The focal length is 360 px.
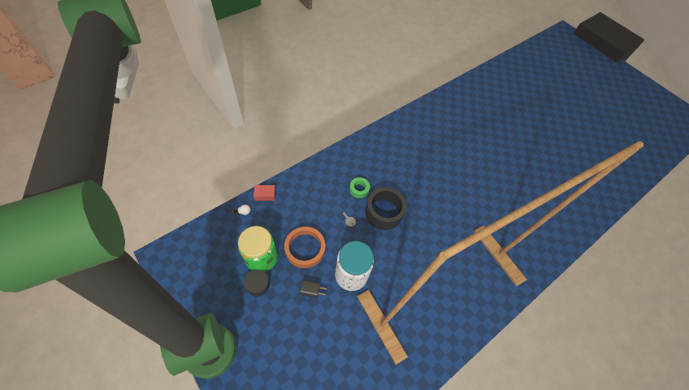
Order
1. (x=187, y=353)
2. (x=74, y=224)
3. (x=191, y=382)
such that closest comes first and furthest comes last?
1. (x=74, y=224)
2. (x=187, y=353)
3. (x=191, y=382)

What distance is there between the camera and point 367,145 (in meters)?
1.028

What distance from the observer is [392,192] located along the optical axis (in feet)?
2.950

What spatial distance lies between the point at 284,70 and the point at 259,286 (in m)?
1.996

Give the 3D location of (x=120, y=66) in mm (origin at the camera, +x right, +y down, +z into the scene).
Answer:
(-390, -224, 622)

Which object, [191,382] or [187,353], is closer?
[187,353]

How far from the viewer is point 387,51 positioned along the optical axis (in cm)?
262.1

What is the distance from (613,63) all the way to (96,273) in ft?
5.315

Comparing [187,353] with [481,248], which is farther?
[481,248]

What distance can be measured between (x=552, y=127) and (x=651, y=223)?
4.902 ft

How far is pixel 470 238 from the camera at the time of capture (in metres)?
0.403

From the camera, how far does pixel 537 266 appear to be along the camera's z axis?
87.7 centimetres

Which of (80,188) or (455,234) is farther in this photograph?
(455,234)

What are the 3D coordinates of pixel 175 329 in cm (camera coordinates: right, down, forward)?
(-23.7, 18.8, 50.0)

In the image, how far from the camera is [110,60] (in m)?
0.474

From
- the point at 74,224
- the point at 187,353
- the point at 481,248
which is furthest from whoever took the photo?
the point at 481,248

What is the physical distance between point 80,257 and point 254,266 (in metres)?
0.493

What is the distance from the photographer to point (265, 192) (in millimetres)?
904

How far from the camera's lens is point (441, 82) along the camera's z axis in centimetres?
249.9

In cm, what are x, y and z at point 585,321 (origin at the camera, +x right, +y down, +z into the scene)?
(117.3, 61.5, 174.0)

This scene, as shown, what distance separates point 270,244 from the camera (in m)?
0.747

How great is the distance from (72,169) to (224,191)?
1673 mm

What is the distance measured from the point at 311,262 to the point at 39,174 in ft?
1.842
